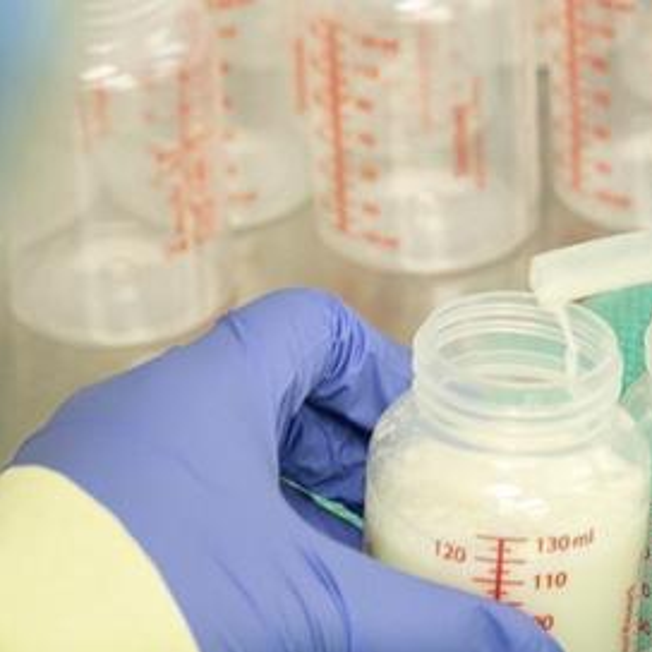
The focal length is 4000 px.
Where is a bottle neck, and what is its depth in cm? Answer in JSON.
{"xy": [516, 372], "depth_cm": 78.7}
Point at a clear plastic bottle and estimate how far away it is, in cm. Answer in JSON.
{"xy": [514, 538], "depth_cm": 76.3}
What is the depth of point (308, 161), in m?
1.01
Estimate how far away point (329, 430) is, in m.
0.82
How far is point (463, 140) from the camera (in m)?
0.98
